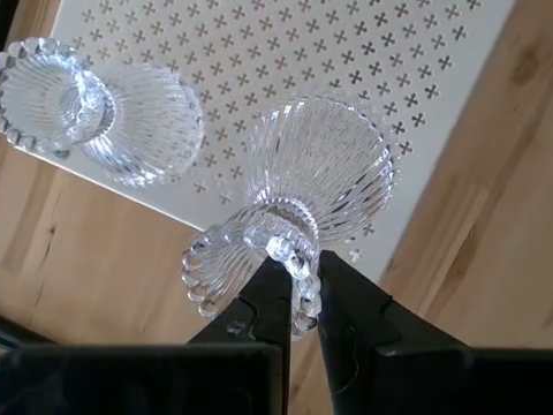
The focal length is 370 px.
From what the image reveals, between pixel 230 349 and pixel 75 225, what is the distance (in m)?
0.403

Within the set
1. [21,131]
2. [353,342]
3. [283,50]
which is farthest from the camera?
[283,50]

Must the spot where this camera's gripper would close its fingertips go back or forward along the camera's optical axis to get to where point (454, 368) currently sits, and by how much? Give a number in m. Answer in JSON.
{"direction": "back", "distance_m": 0.073}

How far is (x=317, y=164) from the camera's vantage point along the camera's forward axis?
0.138 meters

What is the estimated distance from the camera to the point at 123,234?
0.380 metres

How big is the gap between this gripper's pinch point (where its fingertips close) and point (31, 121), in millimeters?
107

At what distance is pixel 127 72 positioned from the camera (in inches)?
8.19

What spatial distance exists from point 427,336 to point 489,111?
0.346 metres

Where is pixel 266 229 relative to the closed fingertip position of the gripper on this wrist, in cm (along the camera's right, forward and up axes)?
(-1.0, 0.1, 1.3)

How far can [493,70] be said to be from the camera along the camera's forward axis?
13.37 inches

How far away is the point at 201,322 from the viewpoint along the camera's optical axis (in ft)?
1.259

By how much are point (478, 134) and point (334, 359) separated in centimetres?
33.4

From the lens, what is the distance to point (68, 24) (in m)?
0.207

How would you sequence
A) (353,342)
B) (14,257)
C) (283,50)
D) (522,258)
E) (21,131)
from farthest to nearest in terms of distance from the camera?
(14,257) → (522,258) → (283,50) → (21,131) → (353,342)

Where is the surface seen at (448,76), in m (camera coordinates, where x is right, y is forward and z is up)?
(0.090, 0.197, 0.068)

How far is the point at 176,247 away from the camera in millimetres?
377

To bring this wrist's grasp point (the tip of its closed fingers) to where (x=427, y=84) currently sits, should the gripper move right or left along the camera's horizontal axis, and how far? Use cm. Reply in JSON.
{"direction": "right", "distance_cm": 7.2}

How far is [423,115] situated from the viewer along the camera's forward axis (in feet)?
0.656

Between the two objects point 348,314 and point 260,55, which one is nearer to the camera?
point 348,314

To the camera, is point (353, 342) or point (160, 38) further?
point (160, 38)

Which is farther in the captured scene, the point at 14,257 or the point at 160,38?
the point at 14,257

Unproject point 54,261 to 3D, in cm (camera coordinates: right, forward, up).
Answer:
(-23.6, 38.8, -5.7)

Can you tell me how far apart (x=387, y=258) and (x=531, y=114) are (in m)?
0.243

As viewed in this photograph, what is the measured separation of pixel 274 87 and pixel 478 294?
0.964 feet

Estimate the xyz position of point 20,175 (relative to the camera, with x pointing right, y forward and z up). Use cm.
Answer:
(-26.8, 38.1, 3.3)

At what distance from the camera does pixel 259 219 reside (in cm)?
11.5

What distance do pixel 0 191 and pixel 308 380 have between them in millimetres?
379
